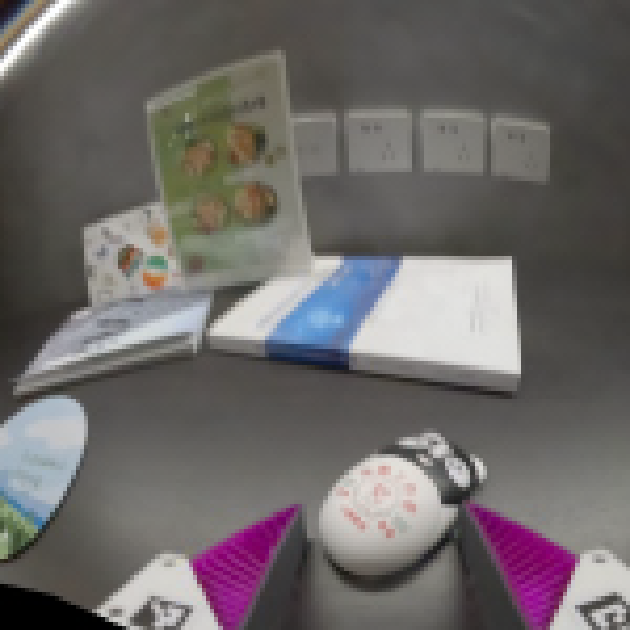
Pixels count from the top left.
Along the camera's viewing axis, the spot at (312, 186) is 20.5 inches out.
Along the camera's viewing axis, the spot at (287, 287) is 17.7 inches out.
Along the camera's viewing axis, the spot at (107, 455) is 10.0 inches out.
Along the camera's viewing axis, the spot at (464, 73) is 15.8 inches out.
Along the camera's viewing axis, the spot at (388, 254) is 21.5 inches out.
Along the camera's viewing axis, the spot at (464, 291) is 14.8 inches out.
